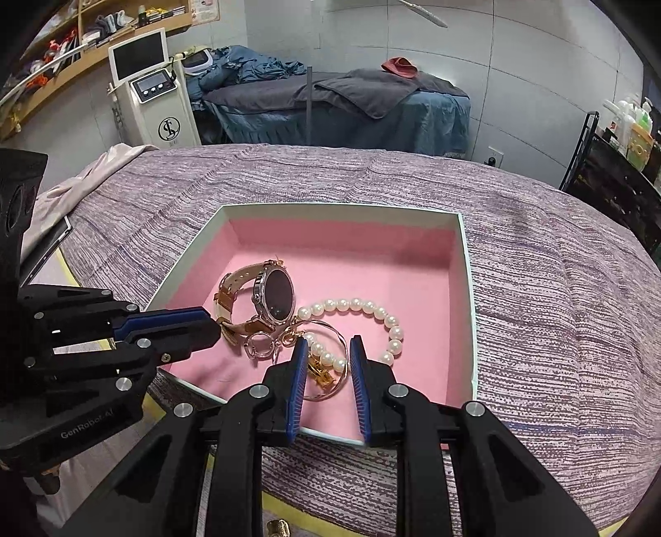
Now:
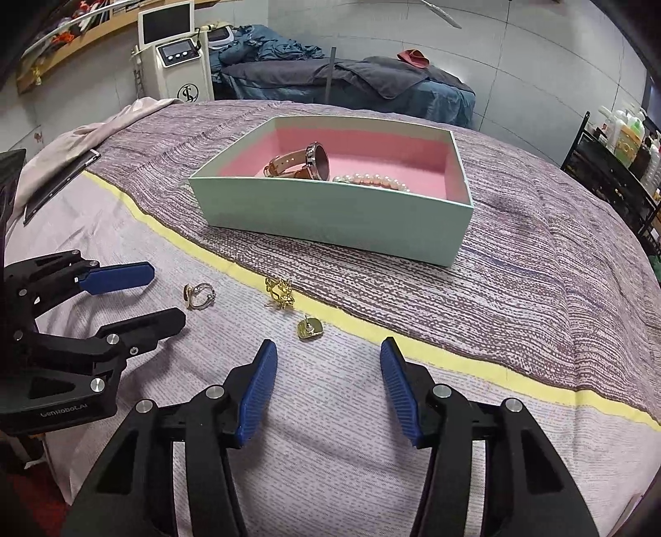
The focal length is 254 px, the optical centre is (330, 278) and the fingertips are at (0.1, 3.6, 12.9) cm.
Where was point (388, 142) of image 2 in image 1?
[374, 232]
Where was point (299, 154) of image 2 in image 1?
[254, 269]
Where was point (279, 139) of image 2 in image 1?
[236, 233]
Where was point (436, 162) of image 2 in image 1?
[439, 252]
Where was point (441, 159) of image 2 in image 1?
[444, 250]
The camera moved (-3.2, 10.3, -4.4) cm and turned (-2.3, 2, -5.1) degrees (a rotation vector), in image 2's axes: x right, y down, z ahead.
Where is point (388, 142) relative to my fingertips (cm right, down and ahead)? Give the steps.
Match in image 1: (374, 232)
Lens distortion: too large to triangulate
Depth ≈ 23.3 cm
Right of the camera ≈ 6.0 cm
Down from the camera ≈ -14.1 cm
From the fingertips = (right, down, depth) - fingertips = (6.0, -14.1, 23.3) - (0.1, 3.6, 12.9) = (5.9, -17.7, 10.4) cm
Between the fingers? no
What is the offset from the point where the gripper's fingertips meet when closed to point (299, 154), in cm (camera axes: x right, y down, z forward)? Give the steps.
Match in image 1: (254, 269)
Lens distortion: too large to triangulate
Depth ≈ 23.0 cm
Right of the camera ≈ -3.1 cm
Down from the camera ≈ -12.3 cm
From the fingertips = (right, down, depth) - fingertips = (-3.1, -12.3, 23.0) - (0.1, 3.6, 12.9) = (-3.2, -15.9, 10.1) cm
Between the fingers? no
